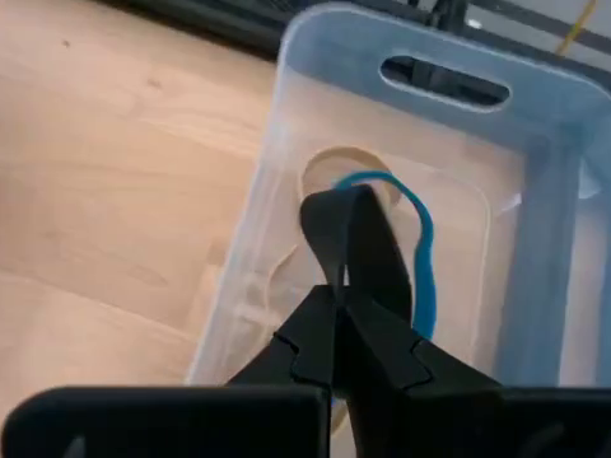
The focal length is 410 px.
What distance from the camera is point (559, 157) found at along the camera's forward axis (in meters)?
0.232

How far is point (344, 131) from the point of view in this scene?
23.3cm

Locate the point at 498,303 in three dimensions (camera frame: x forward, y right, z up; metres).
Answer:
(0.217, 0.100, -0.039)

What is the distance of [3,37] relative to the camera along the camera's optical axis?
0.720ft

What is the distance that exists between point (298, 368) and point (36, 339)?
0.172 m

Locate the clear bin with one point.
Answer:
(545, 191)

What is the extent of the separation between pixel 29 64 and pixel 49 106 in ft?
0.094

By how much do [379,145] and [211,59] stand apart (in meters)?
0.108

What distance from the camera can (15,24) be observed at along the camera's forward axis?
0.730 feet

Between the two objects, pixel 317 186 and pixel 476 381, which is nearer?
pixel 476 381

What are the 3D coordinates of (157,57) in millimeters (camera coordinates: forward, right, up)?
(229, -84, 97)

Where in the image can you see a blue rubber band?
(421, 249)

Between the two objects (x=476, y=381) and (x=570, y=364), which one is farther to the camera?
(x=570, y=364)

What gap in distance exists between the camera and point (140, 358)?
7.33 inches

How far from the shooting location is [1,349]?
17.9 cm

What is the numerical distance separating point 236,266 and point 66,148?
4.24 inches

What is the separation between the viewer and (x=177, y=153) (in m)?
0.216

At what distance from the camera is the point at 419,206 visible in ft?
0.742

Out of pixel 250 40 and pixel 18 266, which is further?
pixel 250 40
